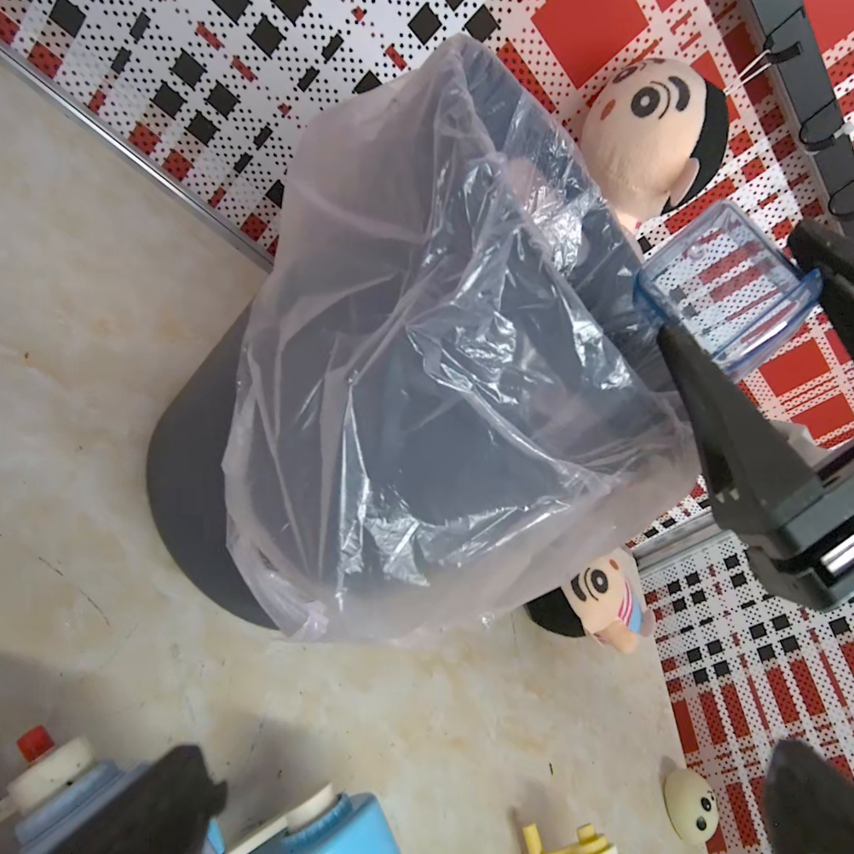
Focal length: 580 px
What is the direct line distance between the tray near (724, 287) and the bin near (411, 366) (mm)? Just the number.
124
gripper aperture needed for the tray near (724, 287) (mm)? Just the number.
57
At what distance from the camera does the bin near (411, 366) appear (mm)? Just the number.
197
